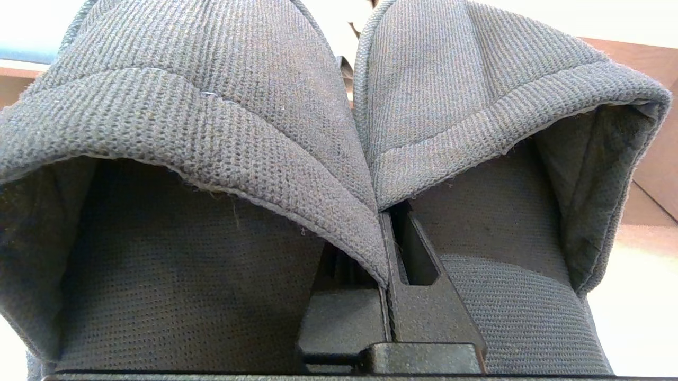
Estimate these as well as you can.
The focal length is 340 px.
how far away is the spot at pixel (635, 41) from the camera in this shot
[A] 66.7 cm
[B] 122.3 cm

[A] 66.7 cm

